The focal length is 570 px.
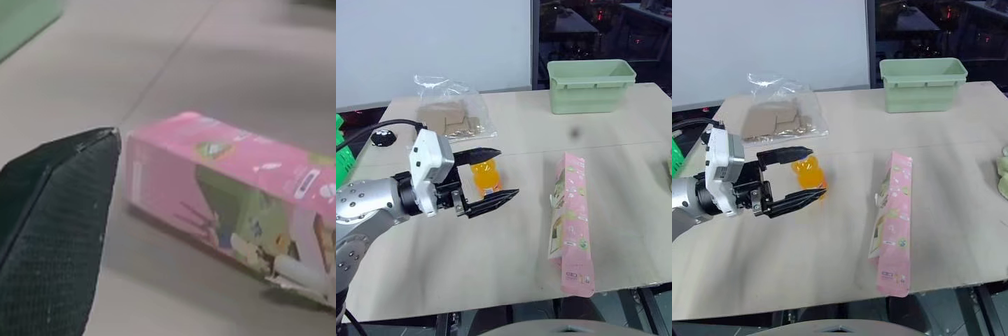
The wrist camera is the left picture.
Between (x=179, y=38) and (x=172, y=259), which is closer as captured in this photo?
(x=172, y=259)

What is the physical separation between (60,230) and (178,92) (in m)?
0.402

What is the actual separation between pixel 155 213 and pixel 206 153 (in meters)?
0.059

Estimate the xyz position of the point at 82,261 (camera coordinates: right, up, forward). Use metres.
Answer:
(-0.012, -0.013, 0.087)

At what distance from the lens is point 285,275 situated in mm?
292

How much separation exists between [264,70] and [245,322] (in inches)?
9.38

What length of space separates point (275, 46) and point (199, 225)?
0.231 m

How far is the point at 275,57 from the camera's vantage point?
480mm

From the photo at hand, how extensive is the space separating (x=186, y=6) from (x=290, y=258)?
1.235ft

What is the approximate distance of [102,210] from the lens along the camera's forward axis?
9.7 centimetres

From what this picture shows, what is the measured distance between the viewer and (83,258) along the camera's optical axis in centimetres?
8.8

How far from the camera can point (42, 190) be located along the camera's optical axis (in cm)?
7.6

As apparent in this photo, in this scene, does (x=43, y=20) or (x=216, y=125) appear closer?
(x=216, y=125)

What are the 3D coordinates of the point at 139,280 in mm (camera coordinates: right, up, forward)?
(-15, -64, 336)

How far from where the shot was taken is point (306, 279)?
28.3 centimetres

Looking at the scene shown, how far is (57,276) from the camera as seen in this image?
0.078 m

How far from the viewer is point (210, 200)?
12.37 inches

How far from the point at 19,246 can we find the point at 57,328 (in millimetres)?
15

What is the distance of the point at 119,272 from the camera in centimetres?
34.5

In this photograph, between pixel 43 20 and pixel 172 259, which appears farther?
pixel 43 20

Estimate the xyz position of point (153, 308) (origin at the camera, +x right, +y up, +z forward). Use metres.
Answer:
(-0.007, -0.076, 0.320)
